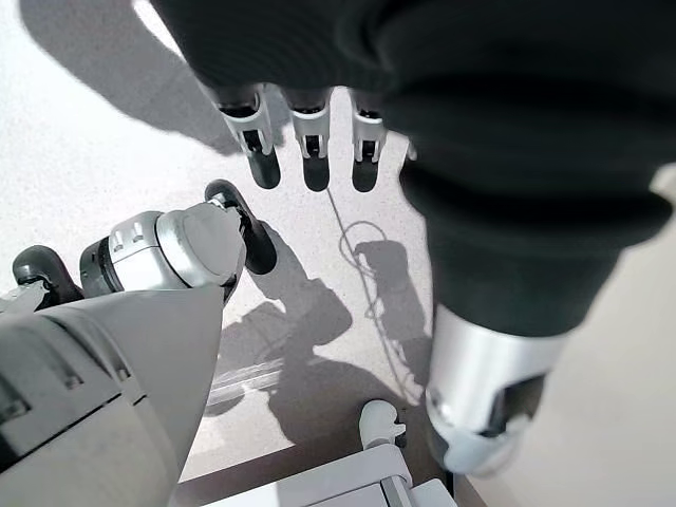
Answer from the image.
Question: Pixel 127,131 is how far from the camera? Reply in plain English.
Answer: Looking through the camera, pixel 127,131 is about 22.2 inches away.

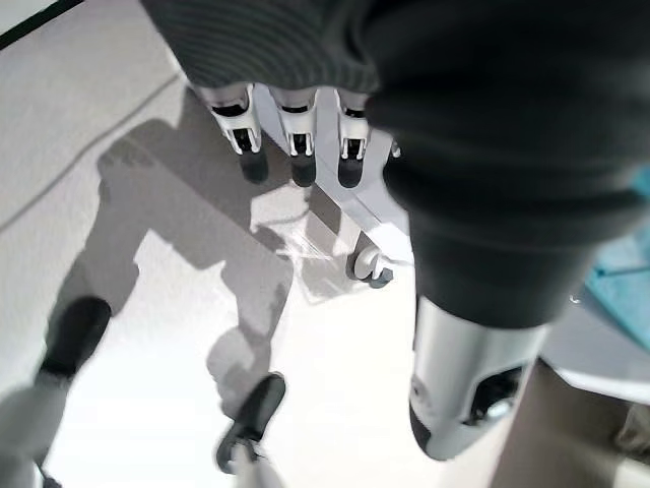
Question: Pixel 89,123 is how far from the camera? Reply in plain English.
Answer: Looking through the camera, pixel 89,123 is about 22.3 inches away.

